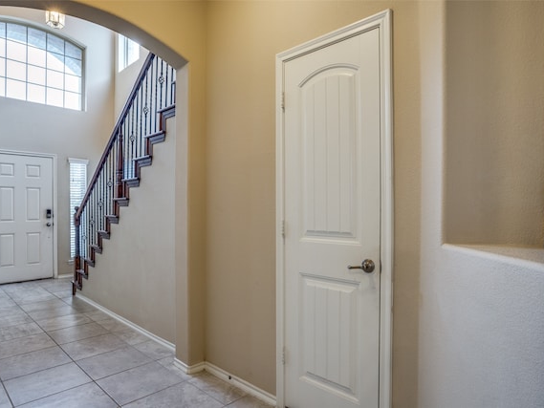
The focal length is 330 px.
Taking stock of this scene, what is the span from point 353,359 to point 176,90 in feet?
7.58

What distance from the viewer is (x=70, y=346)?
10.1 ft

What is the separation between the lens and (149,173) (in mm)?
3353

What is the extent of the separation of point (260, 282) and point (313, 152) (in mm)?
934

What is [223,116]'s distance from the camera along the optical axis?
2497mm

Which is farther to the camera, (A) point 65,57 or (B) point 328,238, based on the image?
(A) point 65,57

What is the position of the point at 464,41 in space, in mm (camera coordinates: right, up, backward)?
(767, 648, -1319)

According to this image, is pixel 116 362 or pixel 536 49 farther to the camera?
pixel 116 362

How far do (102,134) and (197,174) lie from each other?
4893 mm

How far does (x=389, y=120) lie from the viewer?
5.24 ft

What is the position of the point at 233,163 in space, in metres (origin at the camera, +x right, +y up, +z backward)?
(-0.27, 0.29, -2.41)

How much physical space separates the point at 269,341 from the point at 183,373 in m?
0.87

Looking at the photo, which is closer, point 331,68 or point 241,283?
point 331,68

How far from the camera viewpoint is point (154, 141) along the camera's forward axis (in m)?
3.27

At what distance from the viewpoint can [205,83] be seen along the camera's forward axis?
8.67 ft

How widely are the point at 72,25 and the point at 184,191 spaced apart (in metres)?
5.59

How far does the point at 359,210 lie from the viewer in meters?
1.72

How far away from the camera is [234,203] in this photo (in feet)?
7.88

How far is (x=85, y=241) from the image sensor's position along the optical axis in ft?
15.7

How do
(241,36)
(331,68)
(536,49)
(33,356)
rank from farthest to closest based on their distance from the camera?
(33,356)
(241,36)
(331,68)
(536,49)

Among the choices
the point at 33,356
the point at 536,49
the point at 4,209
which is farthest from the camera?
the point at 4,209

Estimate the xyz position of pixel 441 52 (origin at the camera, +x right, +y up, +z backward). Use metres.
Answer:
(0.68, 0.61, -1.33)

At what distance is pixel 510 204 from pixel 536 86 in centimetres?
44
